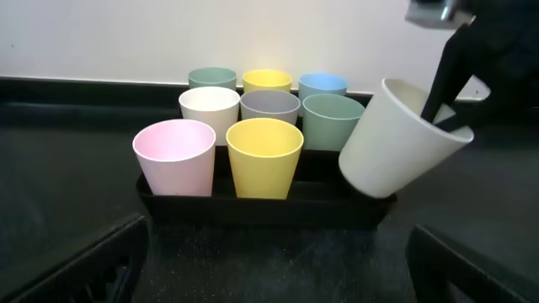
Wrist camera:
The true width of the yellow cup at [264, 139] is 65 millimeters.
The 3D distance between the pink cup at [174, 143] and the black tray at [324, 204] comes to 172 millimeters.
